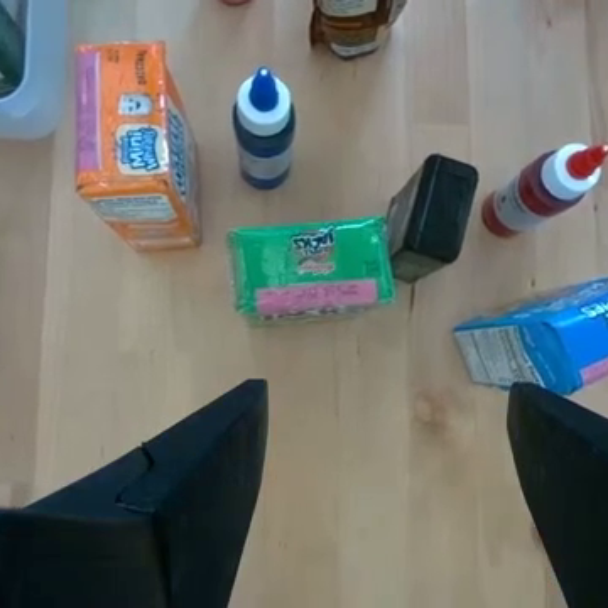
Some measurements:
<question>From the camera's angle, does the green packet at [309, 267] head right if it's pushed away from the red-capped bottle at [558, 178]?</question>
<answer>no</answer>
<question>Which direction, left or right as seen in the image, should the red-capped bottle at [558, 178] be nudged to get it farther from the green packet at [309, 267]?</question>
<answer>right</answer>
